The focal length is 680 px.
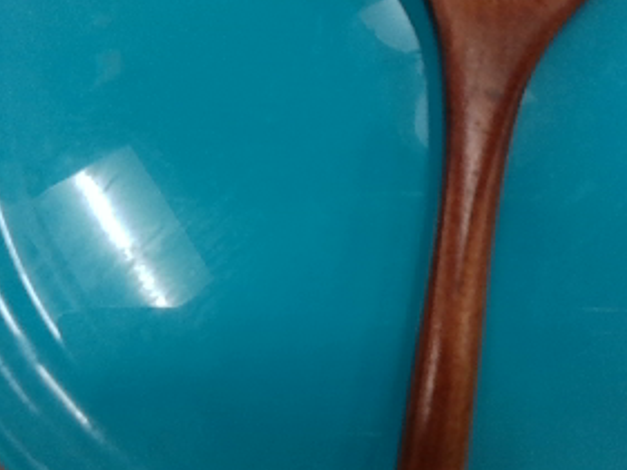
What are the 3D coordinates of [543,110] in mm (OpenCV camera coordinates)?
(35, -19, 104)

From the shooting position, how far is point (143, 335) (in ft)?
0.335

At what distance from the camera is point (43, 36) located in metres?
0.106

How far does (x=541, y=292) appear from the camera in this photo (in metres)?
0.101

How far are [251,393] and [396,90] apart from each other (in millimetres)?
51

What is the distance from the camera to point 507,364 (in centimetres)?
10.1

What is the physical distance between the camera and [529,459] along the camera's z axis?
0.327ft

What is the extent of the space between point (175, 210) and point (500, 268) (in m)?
0.050

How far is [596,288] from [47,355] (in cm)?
8.1

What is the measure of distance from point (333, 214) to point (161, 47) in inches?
1.47

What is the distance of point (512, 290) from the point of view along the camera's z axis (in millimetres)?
102

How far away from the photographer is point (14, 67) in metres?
0.106

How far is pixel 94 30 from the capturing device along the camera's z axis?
0.348ft

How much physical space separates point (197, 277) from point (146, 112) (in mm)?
27

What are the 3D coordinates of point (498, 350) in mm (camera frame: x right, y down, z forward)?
(27, 17, 101)

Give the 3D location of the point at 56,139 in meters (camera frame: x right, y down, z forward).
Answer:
(-0.039, -0.015, 0.105)

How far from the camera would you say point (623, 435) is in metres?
0.099
